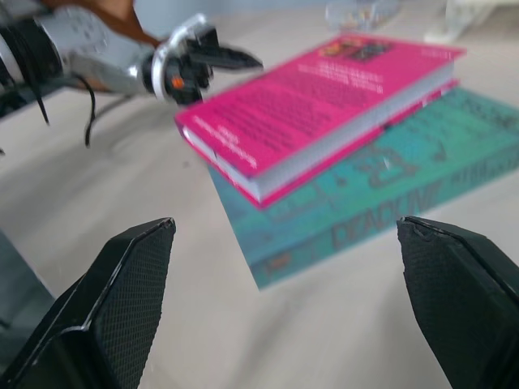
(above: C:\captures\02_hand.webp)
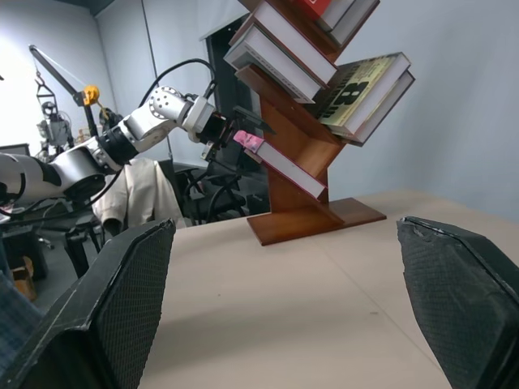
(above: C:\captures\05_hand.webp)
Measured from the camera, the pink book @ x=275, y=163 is 57.5 cm away.
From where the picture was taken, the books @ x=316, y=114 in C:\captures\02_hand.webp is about 27.1 cm away.
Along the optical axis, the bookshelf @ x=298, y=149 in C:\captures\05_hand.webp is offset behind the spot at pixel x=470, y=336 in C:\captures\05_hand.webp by 74.1 cm.
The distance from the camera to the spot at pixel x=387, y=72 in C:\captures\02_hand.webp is 29.5 cm.
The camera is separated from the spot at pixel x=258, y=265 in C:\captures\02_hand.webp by 21.4 cm.
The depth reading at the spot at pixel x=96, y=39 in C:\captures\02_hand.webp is 35.9 cm.
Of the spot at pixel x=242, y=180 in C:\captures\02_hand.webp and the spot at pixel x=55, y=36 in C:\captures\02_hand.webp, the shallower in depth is the spot at pixel x=242, y=180 in C:\captures\02_hand.webp.
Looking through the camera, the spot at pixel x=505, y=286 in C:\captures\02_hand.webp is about 6.0 cm away.
